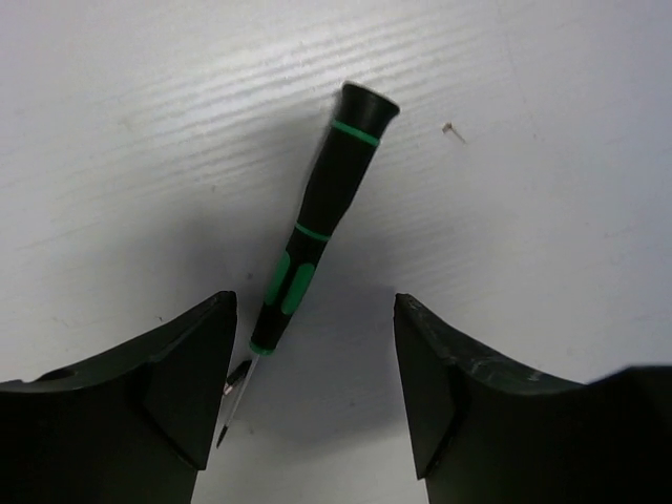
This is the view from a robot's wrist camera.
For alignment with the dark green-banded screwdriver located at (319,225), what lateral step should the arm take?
Best guess: 0.1 inches right.

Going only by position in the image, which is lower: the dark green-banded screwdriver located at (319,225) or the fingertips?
The fingertips are lower in the image.

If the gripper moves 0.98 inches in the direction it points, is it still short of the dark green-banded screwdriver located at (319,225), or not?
nope

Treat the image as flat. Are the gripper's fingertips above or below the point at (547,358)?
The gripper's fingertips appear above the point at (547,358) in the image.

